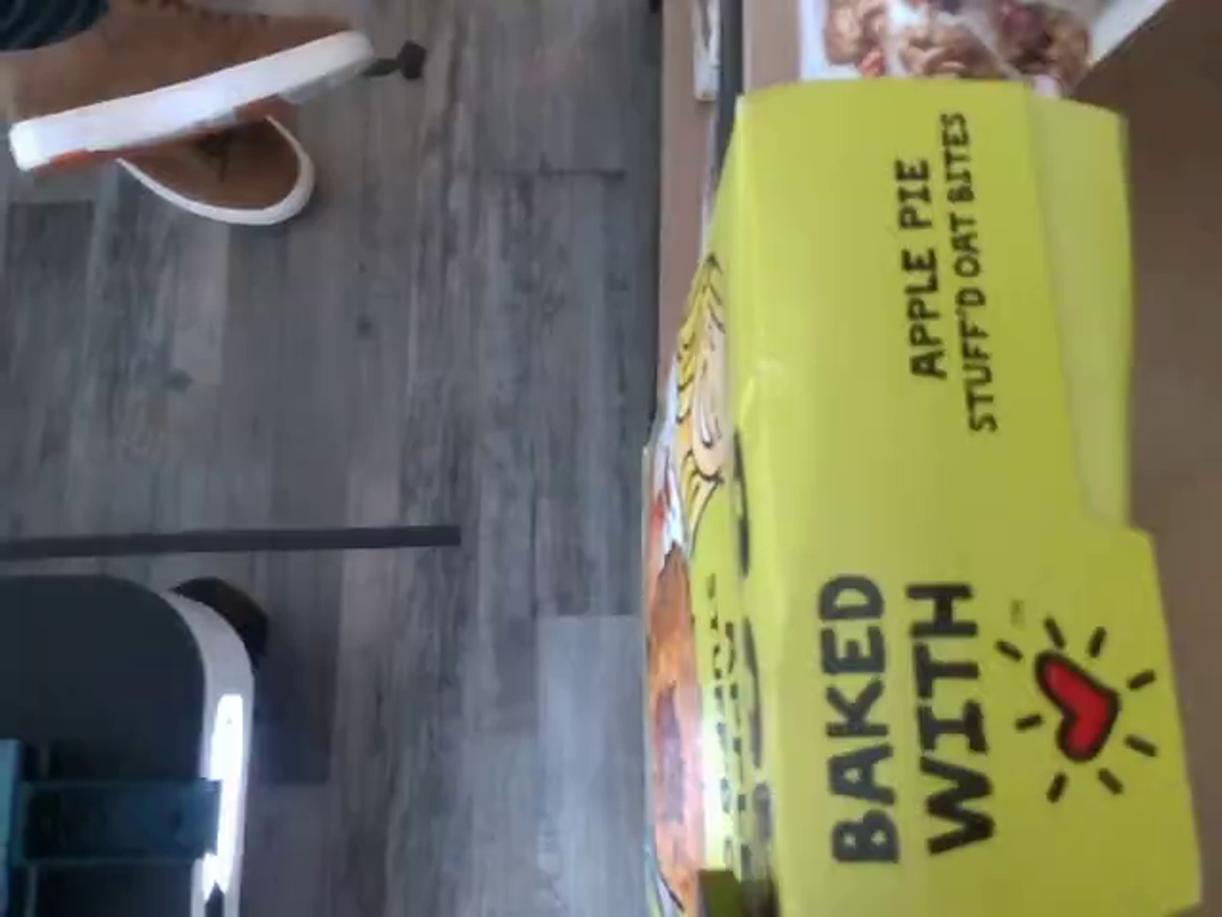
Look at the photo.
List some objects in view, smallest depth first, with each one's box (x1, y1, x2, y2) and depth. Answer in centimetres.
1. brown shoe: [0, 0, 374, 170], 92.9 cm
2. brown shoe: [120, 118, 315, 225], 104.8 cm

